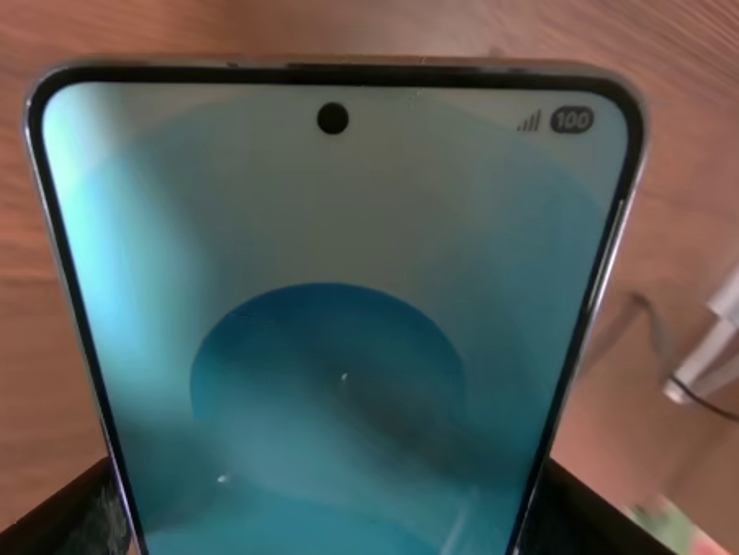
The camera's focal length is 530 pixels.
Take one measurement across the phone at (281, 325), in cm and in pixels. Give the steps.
Physical size ~ 6.8 cm
Opposite edges: (77, 325), (587, 325)
Size in the image = 587 - 77 = 510 px
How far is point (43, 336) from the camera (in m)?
0.157
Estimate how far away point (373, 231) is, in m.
0.064
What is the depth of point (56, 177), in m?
0.061
